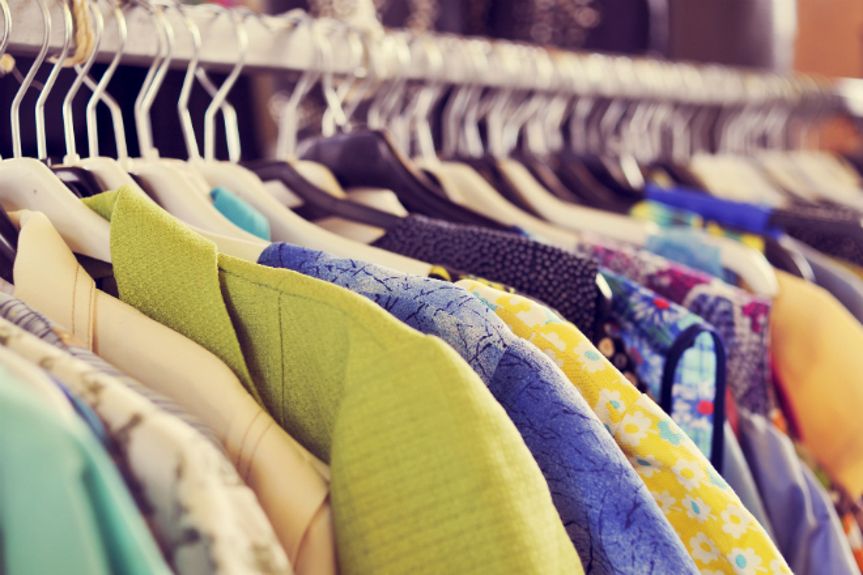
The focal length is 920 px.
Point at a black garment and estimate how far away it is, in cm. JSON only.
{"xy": [502, 263], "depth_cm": 72.2}
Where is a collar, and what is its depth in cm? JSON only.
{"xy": [169, 269], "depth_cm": 57.3}
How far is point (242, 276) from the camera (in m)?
0.568
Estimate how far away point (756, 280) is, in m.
0.817
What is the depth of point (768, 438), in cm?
76.0
